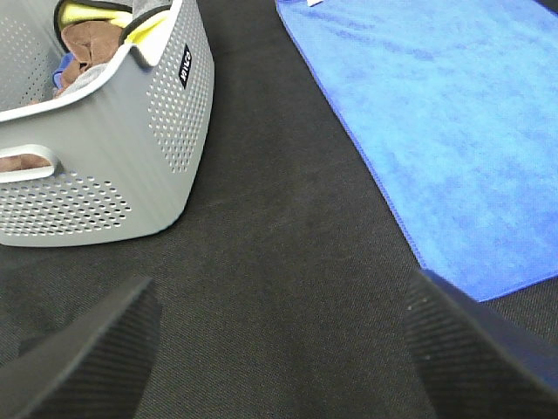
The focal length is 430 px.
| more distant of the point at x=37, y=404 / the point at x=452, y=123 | The point at x=452, y=123. |
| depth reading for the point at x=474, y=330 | 8.5cm. |
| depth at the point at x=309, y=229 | 43.3cm. |
